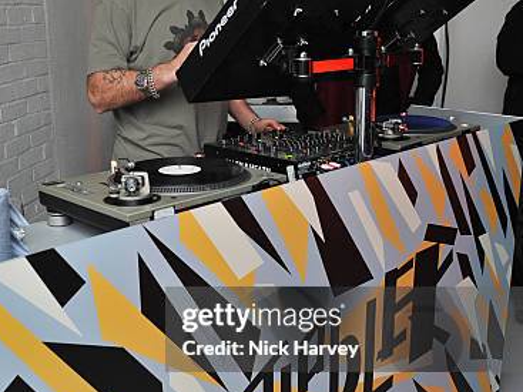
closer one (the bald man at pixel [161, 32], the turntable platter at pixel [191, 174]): The turntable platter
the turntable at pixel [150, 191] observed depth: 7.5 feet
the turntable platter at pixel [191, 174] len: 0.9 feet
